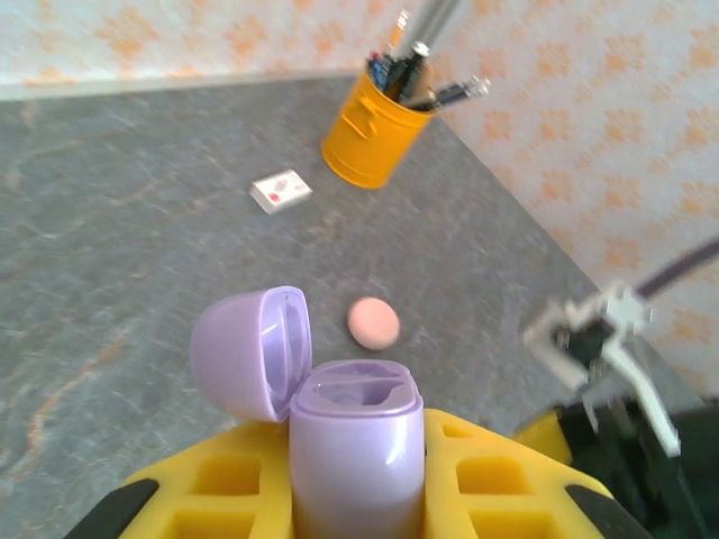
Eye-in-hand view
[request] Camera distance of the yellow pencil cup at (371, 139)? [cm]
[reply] 47.2 cm.
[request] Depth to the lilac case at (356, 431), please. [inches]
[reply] 2.3 in.
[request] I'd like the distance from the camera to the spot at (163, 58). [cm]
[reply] 48.6 cm.
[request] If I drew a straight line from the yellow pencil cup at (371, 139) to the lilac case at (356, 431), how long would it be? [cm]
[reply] 44.4 cm.
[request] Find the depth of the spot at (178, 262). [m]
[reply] 0.364 m.
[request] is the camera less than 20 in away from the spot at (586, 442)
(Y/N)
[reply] Y.
